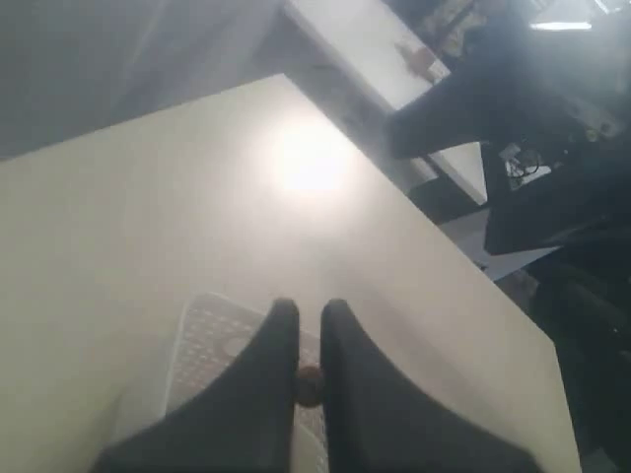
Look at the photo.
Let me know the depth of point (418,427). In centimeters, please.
Approximately 6.3 cm

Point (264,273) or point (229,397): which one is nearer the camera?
Point (229,397)

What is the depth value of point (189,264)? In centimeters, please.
Approximately 42.8 cm

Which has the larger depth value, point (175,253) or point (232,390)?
Point (175,253)

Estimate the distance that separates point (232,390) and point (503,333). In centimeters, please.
Approximately 77.9 cm

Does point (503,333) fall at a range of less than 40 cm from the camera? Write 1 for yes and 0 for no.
0

